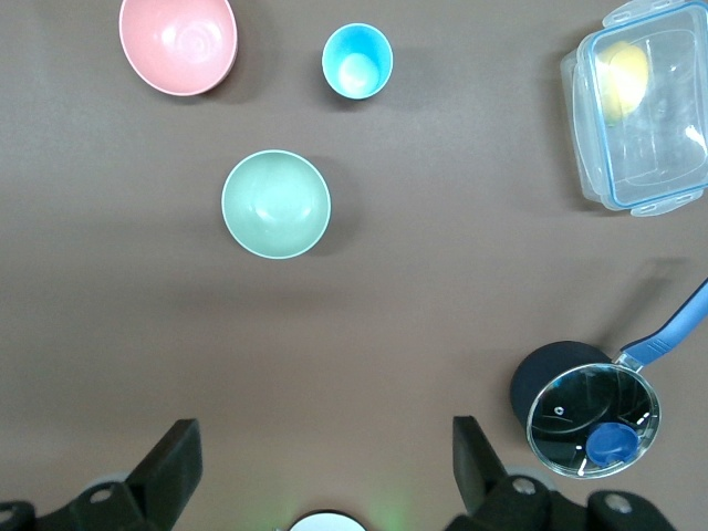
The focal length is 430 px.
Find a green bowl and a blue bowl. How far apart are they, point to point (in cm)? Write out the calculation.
Green bowl: at (277, 205), depth ~ 56.9 cm
Blue bowl: at (357, 55), depth ~ 52.9 cm
Difference in the image plane ~ 20.9 cm
Depth difference = 56.9 - 52.9 = 4.0 cm
Distance = sqrt(difference in the image plane**2 + depth difference**2) = sqrt(20.9**2 + 4.0**2) = 21.3 cm
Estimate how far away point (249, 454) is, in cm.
68.3
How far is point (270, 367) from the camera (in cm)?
64.4
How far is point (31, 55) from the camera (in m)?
0.544
